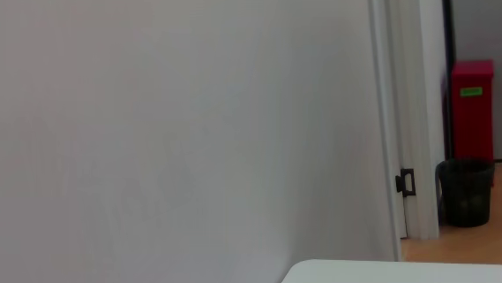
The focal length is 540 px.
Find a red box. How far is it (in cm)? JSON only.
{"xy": [473, 103], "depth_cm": 265.4}
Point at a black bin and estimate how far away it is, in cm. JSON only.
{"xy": [466, 193], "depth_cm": 237.2}
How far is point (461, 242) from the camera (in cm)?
234.1
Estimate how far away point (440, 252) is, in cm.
230.4
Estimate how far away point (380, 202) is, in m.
1.397
